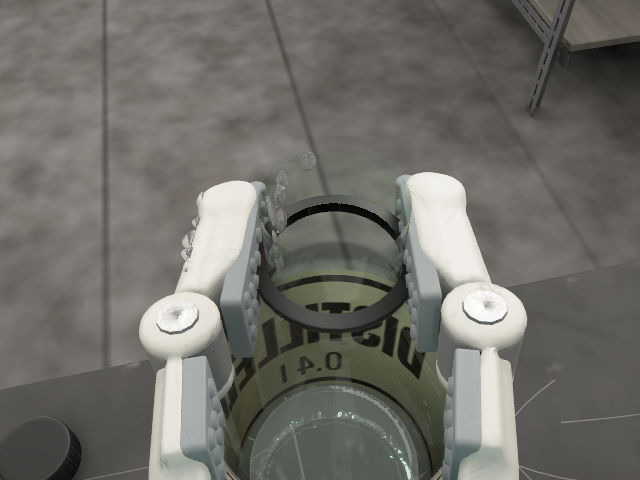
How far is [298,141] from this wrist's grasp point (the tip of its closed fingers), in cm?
141.4

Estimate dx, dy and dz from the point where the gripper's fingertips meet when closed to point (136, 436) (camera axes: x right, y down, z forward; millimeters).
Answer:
(-88, 92, 165)

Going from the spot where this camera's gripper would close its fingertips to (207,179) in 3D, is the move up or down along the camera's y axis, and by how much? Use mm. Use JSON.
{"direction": "up", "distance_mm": 143}

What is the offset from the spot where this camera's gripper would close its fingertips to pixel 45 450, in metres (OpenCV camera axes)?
(-0.122, 0.092, 0.145)

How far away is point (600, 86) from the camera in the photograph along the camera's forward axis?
1623 mm

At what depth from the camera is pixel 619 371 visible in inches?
11.85

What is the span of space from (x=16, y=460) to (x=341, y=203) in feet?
0.716

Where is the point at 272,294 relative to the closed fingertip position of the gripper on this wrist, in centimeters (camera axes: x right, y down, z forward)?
(-1.1, 1.0, -1.0)

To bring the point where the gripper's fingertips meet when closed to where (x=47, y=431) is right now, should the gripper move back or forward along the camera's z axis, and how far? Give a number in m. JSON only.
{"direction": "forward", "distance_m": 0.150}

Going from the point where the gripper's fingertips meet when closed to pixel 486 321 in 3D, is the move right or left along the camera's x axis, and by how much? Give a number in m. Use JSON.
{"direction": "right", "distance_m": 0.022}

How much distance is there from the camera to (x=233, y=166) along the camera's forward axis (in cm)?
146.1

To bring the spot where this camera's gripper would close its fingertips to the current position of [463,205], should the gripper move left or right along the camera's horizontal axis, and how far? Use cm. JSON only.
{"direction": "right", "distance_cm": 2.5}

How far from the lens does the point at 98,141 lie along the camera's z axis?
152.3cm

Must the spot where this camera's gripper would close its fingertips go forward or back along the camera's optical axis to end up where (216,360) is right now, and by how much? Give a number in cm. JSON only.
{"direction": "back", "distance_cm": 2.2}

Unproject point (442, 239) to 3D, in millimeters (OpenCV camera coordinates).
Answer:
(21, 0, 106)

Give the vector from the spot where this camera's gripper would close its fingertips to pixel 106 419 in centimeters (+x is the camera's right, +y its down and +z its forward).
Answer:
(-10.4, 8.5, 17.0)

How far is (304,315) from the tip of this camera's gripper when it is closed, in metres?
0.019

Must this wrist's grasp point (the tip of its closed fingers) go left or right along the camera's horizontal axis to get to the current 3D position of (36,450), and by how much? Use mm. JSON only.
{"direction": "left", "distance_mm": 126}

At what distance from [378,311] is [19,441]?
228mm
